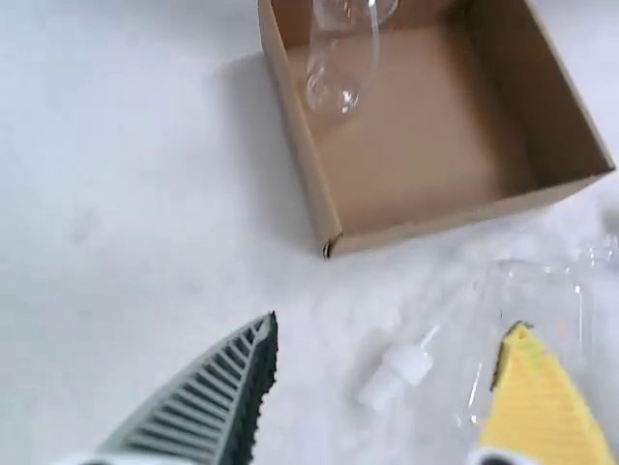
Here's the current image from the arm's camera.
(1) How far into the scene is the point at (x=446, y=264), counting from the camera?
Solution: 25.4 centimeters
(2) What is the Euclidean distance between the point at (x=256, y=146) and the point at (x=603, y=393)?
Solution: 24.1 centimeters
(3) Which is closer: the point at (x=603, y=393), the point at (x=539, y=156)?
Solution: The point at (x=603, y=393)
(4) What's the distance to the point at (x=3, y=67) from the camera position?
Solution: 28.2 centimeters
(5) the depth at the point at (x=572, y=136)?
Solution: 26.3 centimeters
(6) Give me the direct distance from the point at (x=446, y=264) to the point at (x=539, y=156).
Solution: 10.4 centimeters
(7) Check whether the distance from the camera to the point at (x=434, y=388) exceeds 11 centimeters.
Solution: Yes
(8) Distance, the point at (x=3, y=67) to the point at (x=434, y=388)?
Solution: 33.1 centimeters
